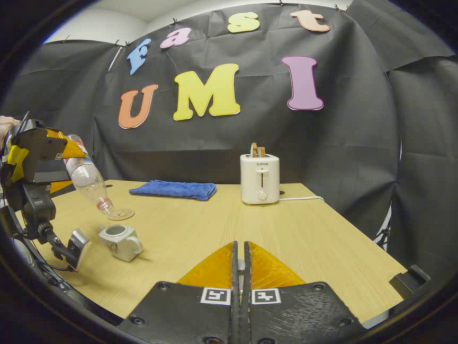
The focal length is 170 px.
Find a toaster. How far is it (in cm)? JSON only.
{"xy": [259, 178], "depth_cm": 49.7}
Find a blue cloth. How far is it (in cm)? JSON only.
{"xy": [174, 190], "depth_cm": 60.1}
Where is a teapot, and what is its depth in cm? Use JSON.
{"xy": [120, 241], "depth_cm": 18.5}
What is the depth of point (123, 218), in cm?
35.7
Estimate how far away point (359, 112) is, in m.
0.548
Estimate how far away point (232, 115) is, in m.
0.696
